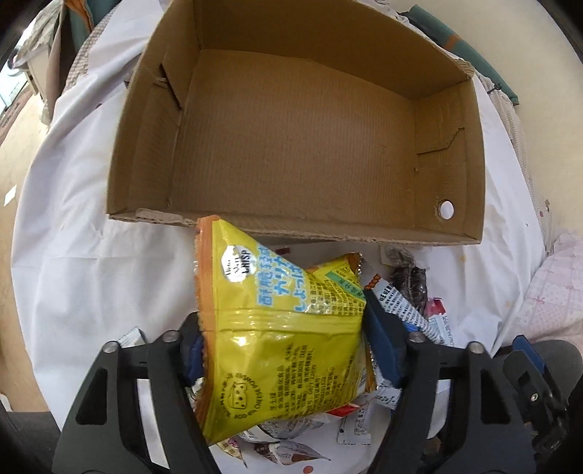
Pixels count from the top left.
Q1. In this photo, does the point at (307,159) lie less than 5in from the point the shot was taken from? Reply YES or NO.
A1. NO

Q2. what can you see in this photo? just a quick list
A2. open cardboard box, shiny yellow bag, assorted wrappers, white sheet-like material, black gripper fingers

Q3. How much more distant than the point at (121,281) is the point at (471,274)? No need to be exact.
A3. About 4in further away.

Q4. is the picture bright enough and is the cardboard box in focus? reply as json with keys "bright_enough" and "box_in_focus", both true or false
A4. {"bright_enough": true, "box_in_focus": true}

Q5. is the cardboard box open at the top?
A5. yes, it's open

Q6. What's the z-distance of the glossy yellow foil bag at (280,335) from the camera? No need to be exact.
A6. The glossy yellow foil bag at (280,335) sits about 3in away.

Q7. Which one is deeper in the image, the point at (137,333) or the point at (434,110)?
A7. It would be the point at (434,110).

